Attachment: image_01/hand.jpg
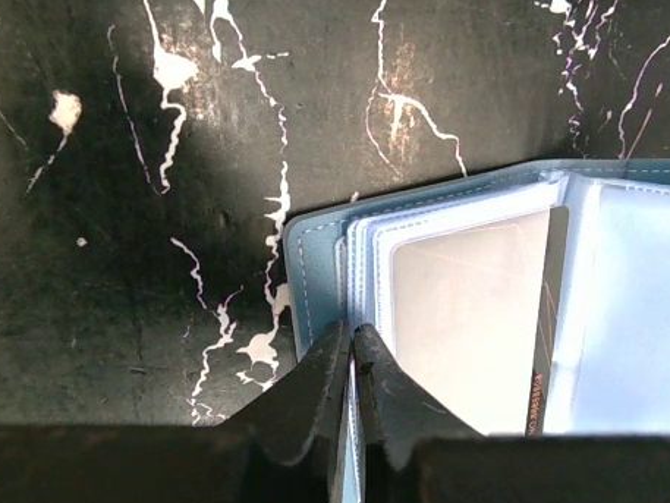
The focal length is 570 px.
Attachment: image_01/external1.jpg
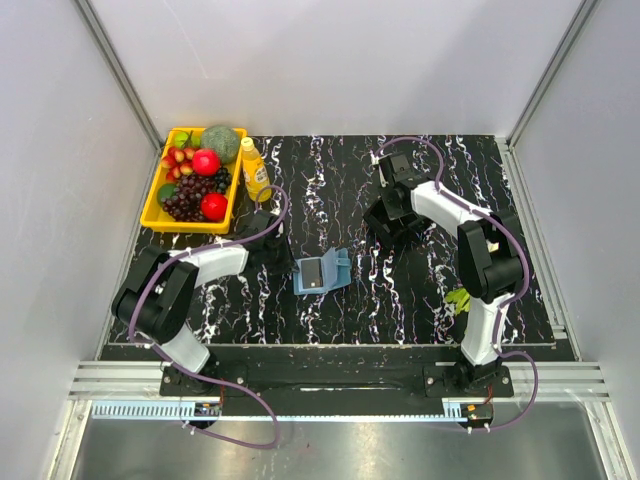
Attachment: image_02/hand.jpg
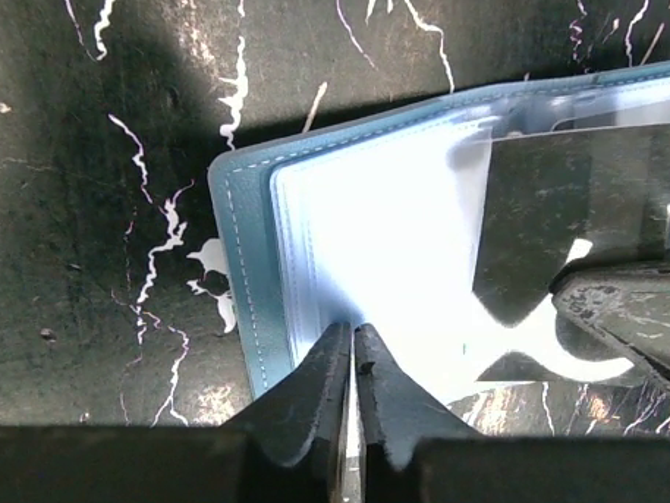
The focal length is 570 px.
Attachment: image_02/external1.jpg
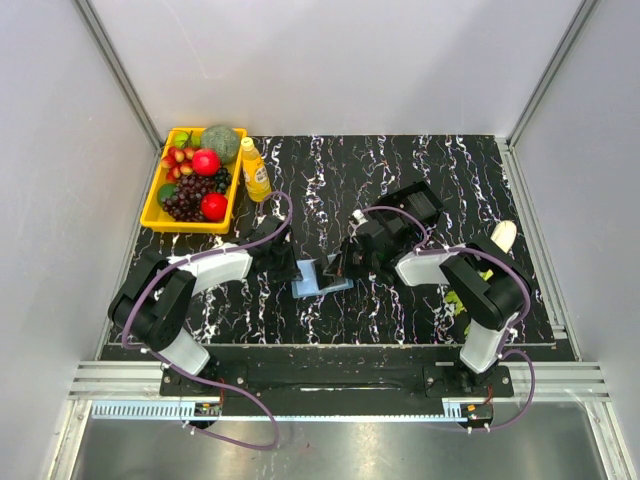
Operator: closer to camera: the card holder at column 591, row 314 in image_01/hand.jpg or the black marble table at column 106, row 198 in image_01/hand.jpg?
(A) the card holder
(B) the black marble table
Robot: (B)
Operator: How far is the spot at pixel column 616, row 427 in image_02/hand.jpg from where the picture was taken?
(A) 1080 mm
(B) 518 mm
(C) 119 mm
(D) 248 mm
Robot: (D)
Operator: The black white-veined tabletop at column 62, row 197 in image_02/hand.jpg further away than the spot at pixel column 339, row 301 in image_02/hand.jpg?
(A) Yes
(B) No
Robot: (B)
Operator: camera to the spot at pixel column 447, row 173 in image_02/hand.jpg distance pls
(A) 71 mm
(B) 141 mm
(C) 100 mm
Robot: (B)
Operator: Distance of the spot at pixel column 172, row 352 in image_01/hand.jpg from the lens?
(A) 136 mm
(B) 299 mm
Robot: (A)
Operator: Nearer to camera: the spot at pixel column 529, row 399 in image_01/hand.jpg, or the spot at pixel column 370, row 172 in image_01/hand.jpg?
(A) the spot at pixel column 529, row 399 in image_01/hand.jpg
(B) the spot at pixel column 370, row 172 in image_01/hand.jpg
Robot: (B)
